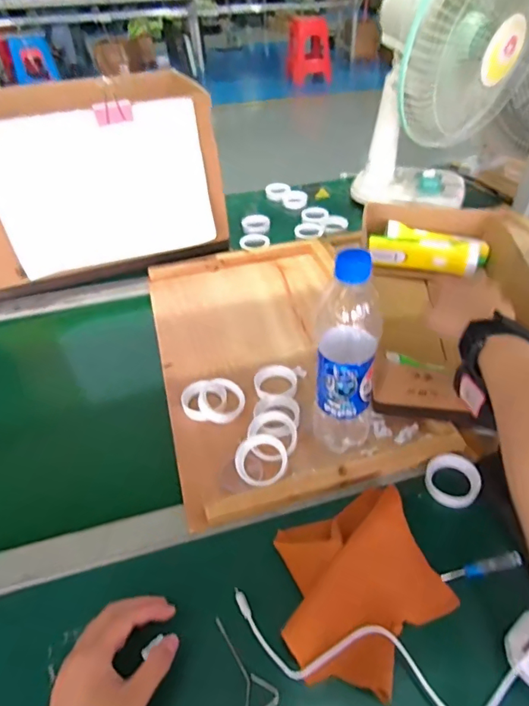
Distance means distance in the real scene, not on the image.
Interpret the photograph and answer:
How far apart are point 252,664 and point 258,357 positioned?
0.374m

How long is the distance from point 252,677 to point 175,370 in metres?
0.380

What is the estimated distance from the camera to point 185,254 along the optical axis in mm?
825

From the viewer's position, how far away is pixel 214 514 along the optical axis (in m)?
0.457

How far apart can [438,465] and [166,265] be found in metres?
0.555

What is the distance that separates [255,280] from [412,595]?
54.0 cm

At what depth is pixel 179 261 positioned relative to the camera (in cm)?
82.8

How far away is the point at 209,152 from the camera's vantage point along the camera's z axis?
0.753 metres

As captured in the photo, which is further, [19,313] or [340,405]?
[19,313]

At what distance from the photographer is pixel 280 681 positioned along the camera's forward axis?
0.364 meters

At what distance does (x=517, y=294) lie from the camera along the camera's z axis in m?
0.627

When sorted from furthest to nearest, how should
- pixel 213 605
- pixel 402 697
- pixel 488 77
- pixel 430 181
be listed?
pixel 430 181
pixel 488 77
pixel 213 605
pixel 402 697

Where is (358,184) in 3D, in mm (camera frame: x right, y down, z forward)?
(205, -363, 1007)

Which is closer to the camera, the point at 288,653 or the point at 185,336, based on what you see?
the point at 288,653

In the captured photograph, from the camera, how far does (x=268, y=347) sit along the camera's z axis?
66.2cm

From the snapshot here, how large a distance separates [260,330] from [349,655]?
16.72 inches

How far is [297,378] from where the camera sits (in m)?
0.604

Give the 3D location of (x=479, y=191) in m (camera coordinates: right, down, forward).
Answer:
(0.483, -0.361, 1.024)

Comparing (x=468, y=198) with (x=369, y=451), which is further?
(x=468, y=198)

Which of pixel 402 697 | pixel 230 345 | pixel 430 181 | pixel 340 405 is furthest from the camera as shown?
pixel 430 181

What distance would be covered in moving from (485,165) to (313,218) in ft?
1.664

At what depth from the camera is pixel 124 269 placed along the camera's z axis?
81.6 centimetres

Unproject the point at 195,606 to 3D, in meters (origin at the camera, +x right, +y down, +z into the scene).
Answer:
(-0.059, 0.222, 0.408)
